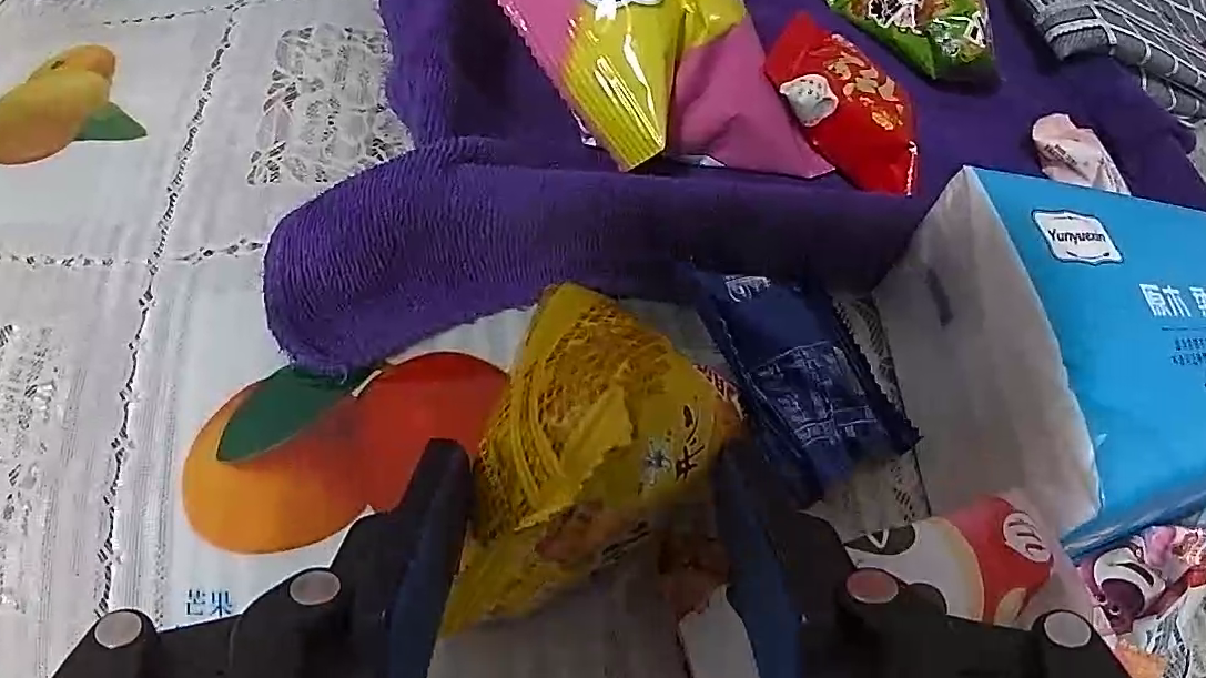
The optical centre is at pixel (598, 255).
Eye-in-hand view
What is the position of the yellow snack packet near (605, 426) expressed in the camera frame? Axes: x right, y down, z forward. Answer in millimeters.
(2, 21, 99)
